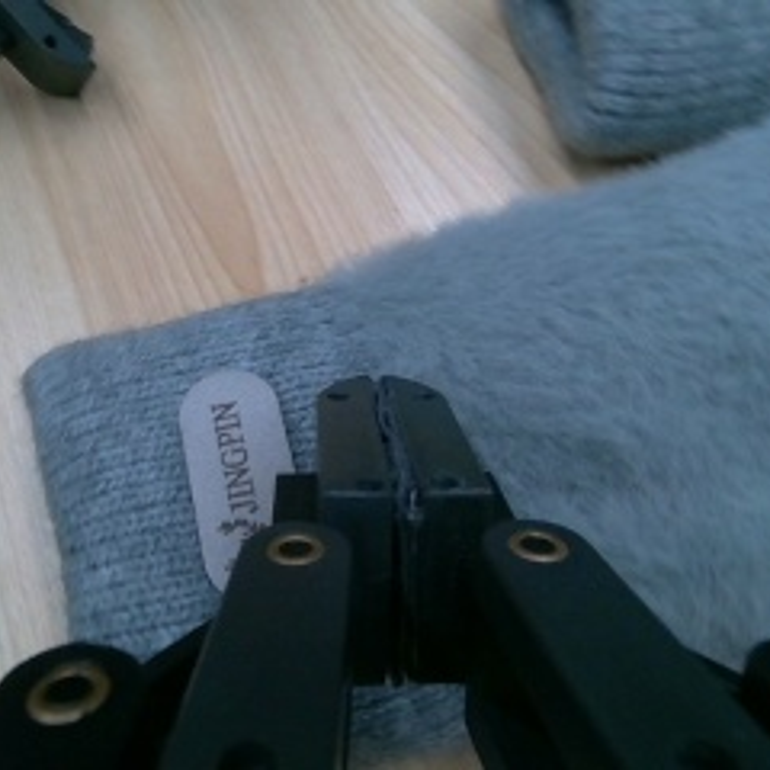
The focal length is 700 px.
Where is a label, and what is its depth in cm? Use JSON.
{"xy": [232, 476], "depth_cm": 11.3}
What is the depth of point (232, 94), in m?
0.188
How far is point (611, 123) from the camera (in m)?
0.150
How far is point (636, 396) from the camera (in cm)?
11.6
